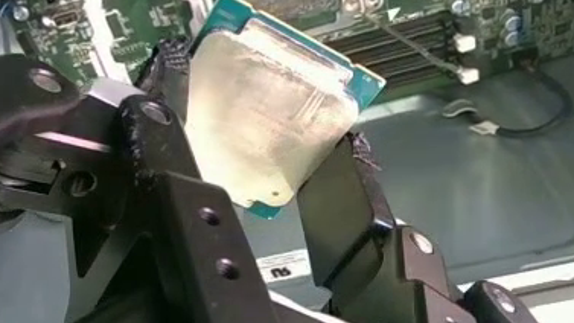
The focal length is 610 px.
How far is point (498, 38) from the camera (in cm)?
32.7
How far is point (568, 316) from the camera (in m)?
0.232
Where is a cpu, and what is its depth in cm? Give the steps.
Position in the image: (264, 119)
Opposite edges: (189, 72), (329, 151)
Size in the image = sqrt((329 - 189)^2 + (151 - 72)^2) = 161 px
Actual size ≈ 4.1 cm
Distance = focal length * actual size / size in the image = 610 * 4.1 / 161 = 15.5 cm
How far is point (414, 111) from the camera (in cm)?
34.5
